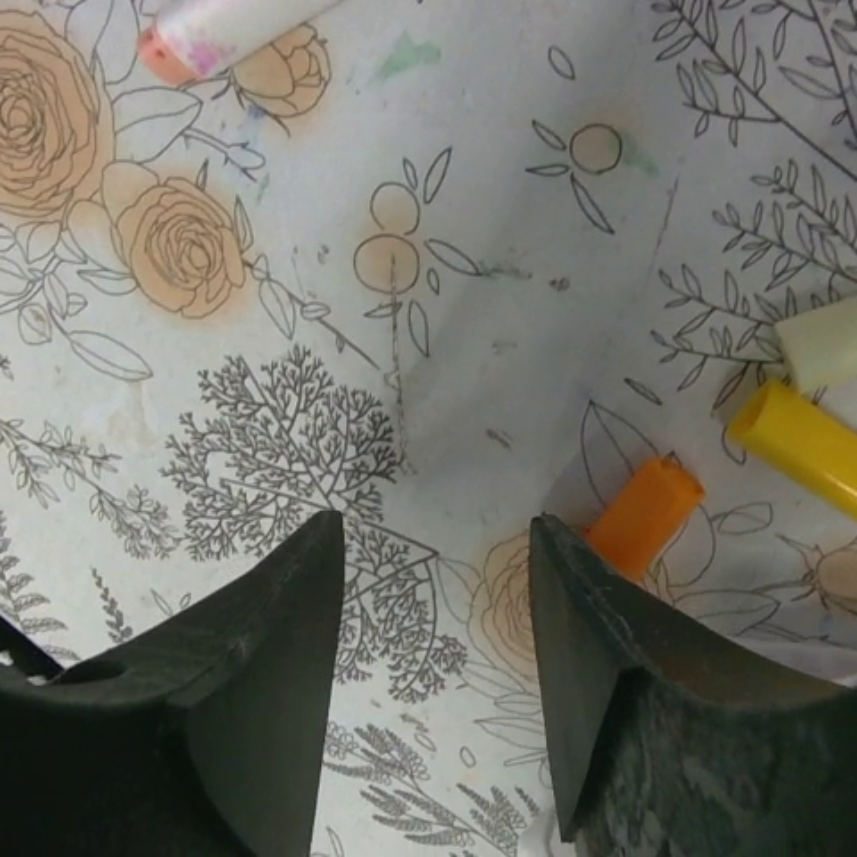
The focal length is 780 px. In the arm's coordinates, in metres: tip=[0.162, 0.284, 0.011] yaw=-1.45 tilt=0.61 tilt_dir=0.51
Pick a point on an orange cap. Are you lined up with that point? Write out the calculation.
Orange cap: at (650, 509)
Where the gripper would land if lowered straight down: (445, 510)
Offset right in the picture ≈ 0.039 m
Offset up in the picture ≈ 0.007 m
Picture right, in the arm's axes = (cos(yaw), sin(yaw)) = (cos(-1.45), sin(-1.45)) = (0.121, -0.993)
Picture up, in the arm's axes = (-sin(yaw), cos(yaw)) = (0.993, 0.121)
Move = offset right · picture right + offset up · picture up = 0.039 · (0.121, -0.993) + 0.007 · (0.993, 0.121) = (0.012, -0.038) m
New position = tip + move = (0.162, 0.284) + (0.012, -0.038) = (0.174, 0.246) m
Distance to move = √(0.012² + (-0.038)²) = 0.040 m
Lined up (within 0.02 m)? 0.040 ≥ 0.02, so no
